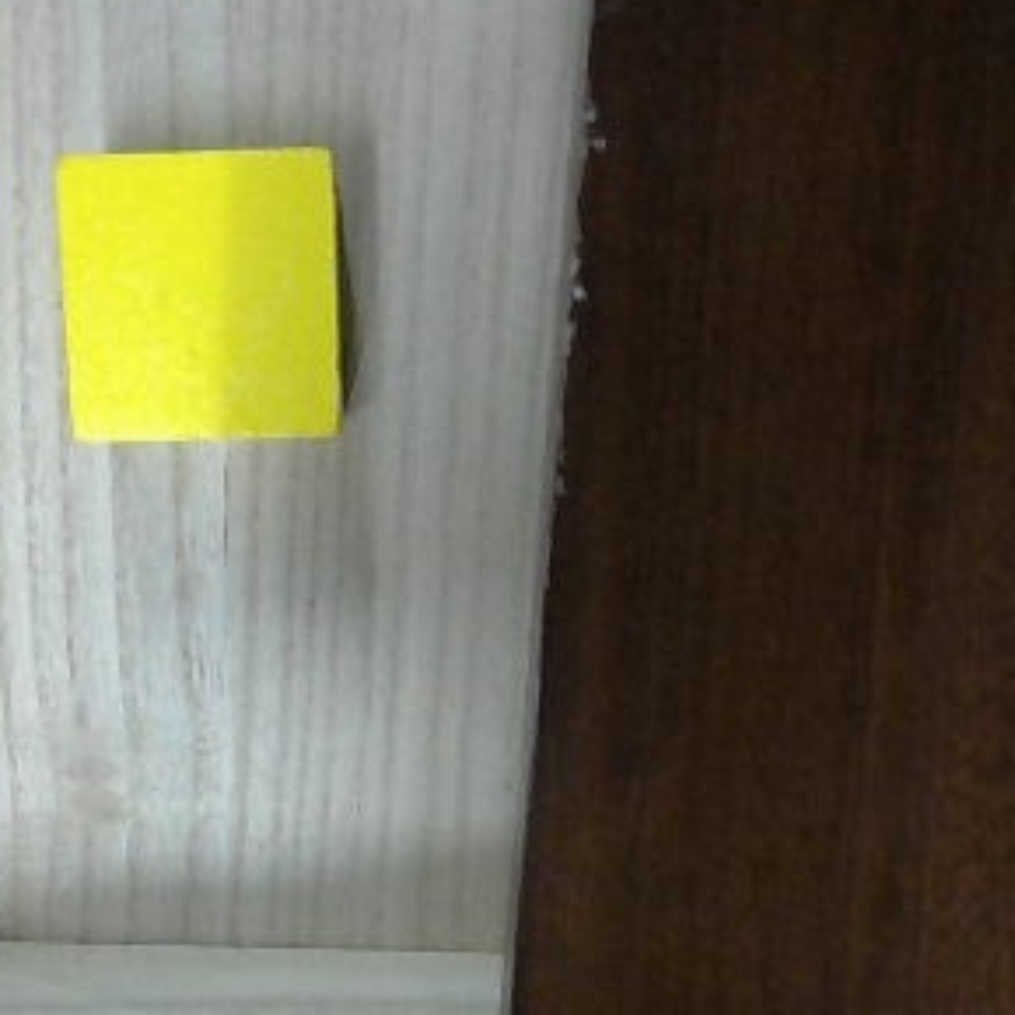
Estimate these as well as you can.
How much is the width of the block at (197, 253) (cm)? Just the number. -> 5
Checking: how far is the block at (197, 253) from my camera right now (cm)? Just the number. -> 29
